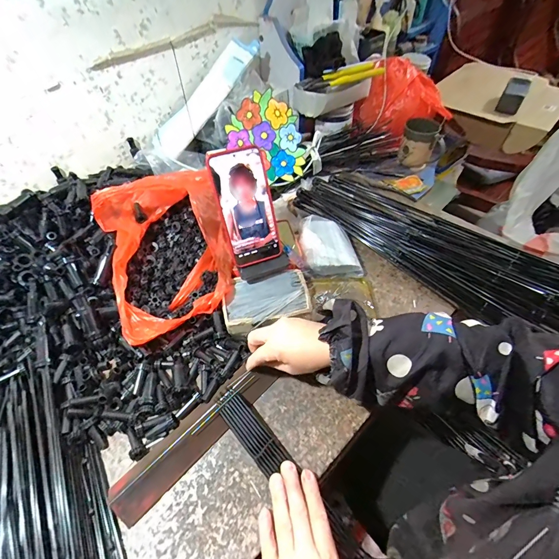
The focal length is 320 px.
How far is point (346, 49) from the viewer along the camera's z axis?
820 mm

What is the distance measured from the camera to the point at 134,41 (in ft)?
1.913

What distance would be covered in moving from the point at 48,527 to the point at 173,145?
660mm

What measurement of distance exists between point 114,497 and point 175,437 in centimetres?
8.0

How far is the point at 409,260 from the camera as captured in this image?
1.777 ft

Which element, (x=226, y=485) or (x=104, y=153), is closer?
(x=226, y=485)

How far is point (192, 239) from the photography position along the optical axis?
0.539 meters

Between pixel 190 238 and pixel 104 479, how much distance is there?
349 millimetres

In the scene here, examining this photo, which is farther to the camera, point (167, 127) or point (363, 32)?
point (363, 32)

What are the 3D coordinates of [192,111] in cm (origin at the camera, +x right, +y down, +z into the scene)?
(-19.5, -37.5, 71.3)

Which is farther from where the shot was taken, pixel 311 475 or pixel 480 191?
pixel 480 191

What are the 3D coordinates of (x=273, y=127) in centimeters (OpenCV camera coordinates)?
(-1.2, -30.5, 64.0)

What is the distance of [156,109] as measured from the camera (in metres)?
0.676

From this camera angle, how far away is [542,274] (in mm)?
496

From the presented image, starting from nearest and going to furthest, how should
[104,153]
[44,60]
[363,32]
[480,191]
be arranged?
1. [44,60]
2. [104,153]
3. [363,32]
4. [480,191]

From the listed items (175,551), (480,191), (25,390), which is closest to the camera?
(175,551)

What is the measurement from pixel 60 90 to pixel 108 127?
92 millimetres

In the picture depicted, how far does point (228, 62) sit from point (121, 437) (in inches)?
29.05

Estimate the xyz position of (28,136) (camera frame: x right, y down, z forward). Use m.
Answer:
(-0.431, -0.245, 0.549)

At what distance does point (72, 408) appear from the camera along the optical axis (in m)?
0.389

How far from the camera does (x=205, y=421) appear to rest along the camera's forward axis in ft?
1.223

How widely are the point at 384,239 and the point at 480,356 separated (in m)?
0.290

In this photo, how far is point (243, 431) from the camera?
1.240ft
